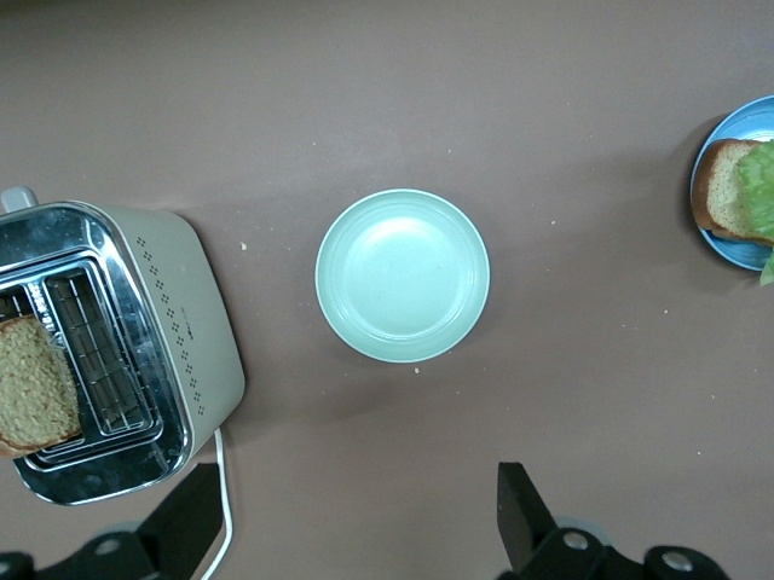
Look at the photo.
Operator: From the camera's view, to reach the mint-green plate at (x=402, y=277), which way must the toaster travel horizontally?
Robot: Right.
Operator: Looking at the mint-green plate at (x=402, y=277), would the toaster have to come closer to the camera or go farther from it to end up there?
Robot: Farther.
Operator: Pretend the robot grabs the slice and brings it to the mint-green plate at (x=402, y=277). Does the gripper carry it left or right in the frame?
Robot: Right.
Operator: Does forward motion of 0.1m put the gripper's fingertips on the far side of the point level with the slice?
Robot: No.
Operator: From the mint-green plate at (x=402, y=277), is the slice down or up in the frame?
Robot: Down.
